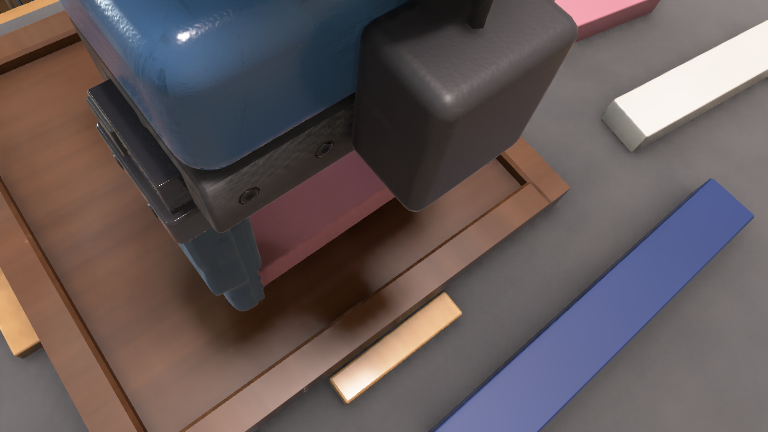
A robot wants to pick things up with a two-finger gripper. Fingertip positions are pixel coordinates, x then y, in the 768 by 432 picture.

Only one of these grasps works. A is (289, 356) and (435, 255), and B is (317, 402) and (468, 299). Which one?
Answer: B

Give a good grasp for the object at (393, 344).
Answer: [[371, 313], [424, 382]]

